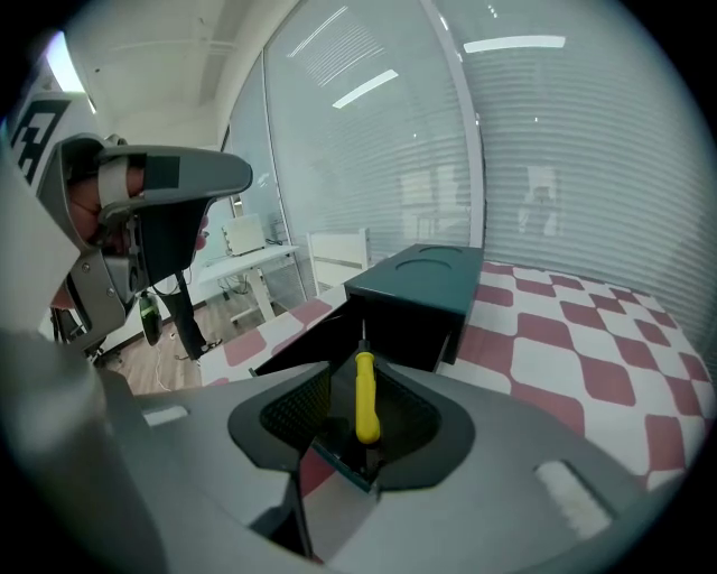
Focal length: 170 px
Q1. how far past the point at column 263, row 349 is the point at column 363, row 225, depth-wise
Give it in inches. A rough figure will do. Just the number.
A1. 17

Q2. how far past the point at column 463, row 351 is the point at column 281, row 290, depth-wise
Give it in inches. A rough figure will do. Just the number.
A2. 53

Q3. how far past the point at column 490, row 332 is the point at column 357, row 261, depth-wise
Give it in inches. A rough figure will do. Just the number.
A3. 15

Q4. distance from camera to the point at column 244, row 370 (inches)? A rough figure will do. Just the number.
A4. 7

